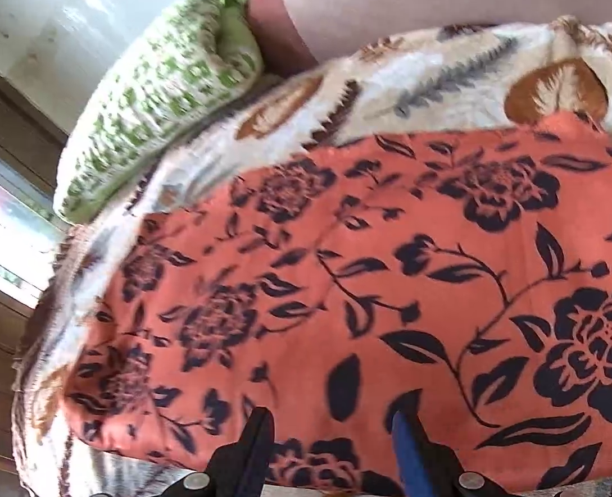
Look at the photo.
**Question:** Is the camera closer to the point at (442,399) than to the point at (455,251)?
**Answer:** Yes.

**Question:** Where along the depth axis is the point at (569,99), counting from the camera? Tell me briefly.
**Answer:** Somewhere near 24.8 cm.

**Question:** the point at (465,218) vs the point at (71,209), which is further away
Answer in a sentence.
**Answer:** The farther one is the point at (71,209).

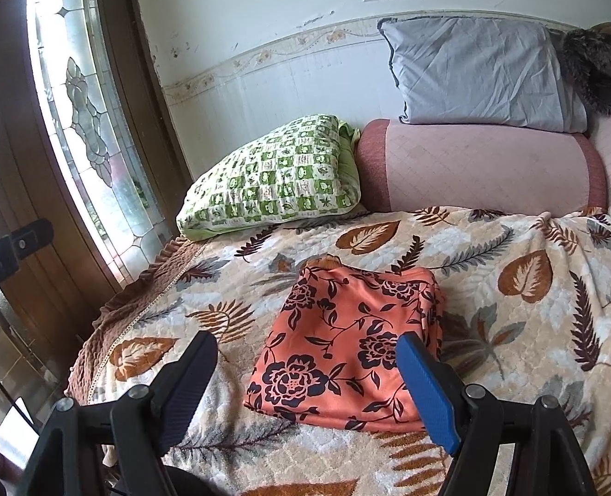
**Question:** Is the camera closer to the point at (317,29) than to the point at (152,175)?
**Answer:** Yes.

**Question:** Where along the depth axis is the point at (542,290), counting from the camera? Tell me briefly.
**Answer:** Somewhere near 37.2 cm.

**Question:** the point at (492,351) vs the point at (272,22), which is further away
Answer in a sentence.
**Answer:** The farther one is the point at (272,22).

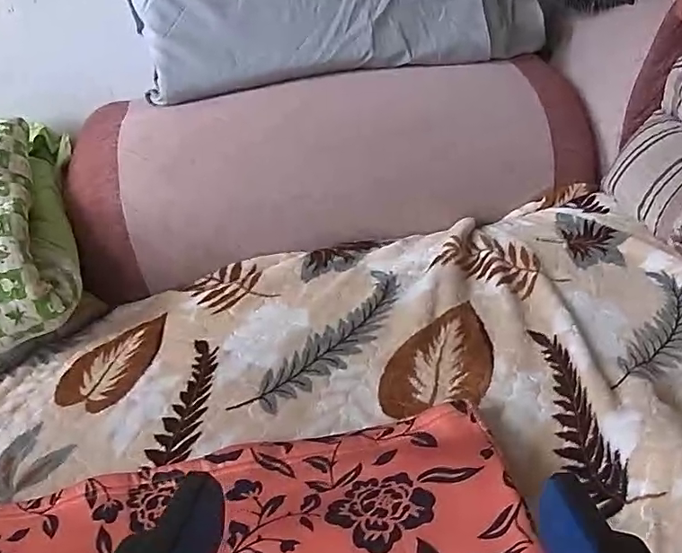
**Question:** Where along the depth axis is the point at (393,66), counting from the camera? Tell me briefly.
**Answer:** Somewhere near 81.7 cm.

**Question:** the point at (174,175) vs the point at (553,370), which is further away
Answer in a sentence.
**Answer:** The farther one is the point at (174,175).

